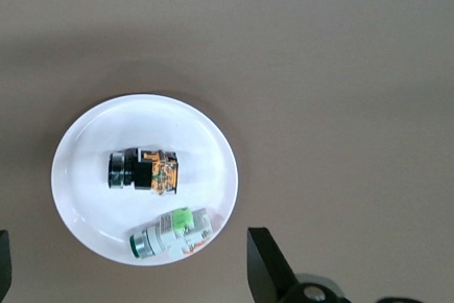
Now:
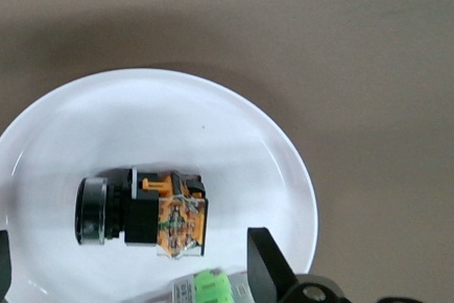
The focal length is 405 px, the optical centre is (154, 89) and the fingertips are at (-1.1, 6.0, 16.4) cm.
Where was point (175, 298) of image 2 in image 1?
[161, 222]
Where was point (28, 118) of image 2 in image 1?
[82, 119]
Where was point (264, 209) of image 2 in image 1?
[211, 172]
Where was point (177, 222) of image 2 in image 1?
[162, 175]
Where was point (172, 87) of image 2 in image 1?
[160, 103]
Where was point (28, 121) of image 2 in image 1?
[81, 122]
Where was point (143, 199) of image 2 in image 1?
[144, 162]
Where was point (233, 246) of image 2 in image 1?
[194, 193]
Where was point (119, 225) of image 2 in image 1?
[131, 177]
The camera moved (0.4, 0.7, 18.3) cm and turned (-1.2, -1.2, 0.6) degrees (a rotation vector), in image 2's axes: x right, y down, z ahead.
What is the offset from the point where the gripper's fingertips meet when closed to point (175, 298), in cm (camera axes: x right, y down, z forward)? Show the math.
Match in image 1: (161, 222)
Lens distortion: small
Without the rotation = (161, 222) rotated by (1.2, 1.2, -0.6) degrees = (171, 213)
Parallax in y = 213 - 298 = -85 px
Pixels from centre = 213 - 89 = 124 px
Depth = (focal length · move down - pixels from centre · move ahead) / parallax = (405 · 0.7 - 124 · 18.3) / (-85) = (283.5 - 2269.2) / (-85) = -1985.7 / (-85) = 23.4 cm
Right of the camera = (x - centre x) · depth / focal length = (175 - 154) · 23.4 / 405 = 1.2 cm
Down from the camera = (y - centre y) · depth / focal length = (298 - 89) · 23.4 / 405 = 12.1 cm
From the fingertips = (right, down, depth) - fingertips = (1.2, 12.1, 23.4) - (-1.1, 6.0, 16.4) = (2.3, 6.1, 7.0) cm
Between the fingers? no
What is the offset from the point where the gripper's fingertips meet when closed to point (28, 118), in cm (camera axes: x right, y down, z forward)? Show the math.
Match in image 1: (82, 119)
Lens distortion: small
Without the rotation = (82, 119) rotated by (1.2, 1.2, -0.6) degrees = (91, 111)
Parallax in x = 91 - 28 = 63 px
Pixels from centre = 91 - 154 = -63 px
Depth = (focal length · move right - pixels from centre · move ahead) / parallax = (405 · 0.4 - (-63) · 18.3) / 63 = (162 - (-1152.9)) / 63 = 1314.9 / 63 = 20.9 cm
Right of the camera = (x - centre x) · depth / focal length = (28 - 154) · 20.9 / 405 = -6.5 cm
Down from the camera = (y - centre y) · depth / focal length = (118 - 89) · 20.9 / 405 = 1.5 cm
From the fingertips = (right, down, depth) - fingertips = (-6.5, 1.5, 20.9) - (-1.1, 6.0, 16.4) = (-5.4, -4.5, 4.5) cm
Between the fingers? no
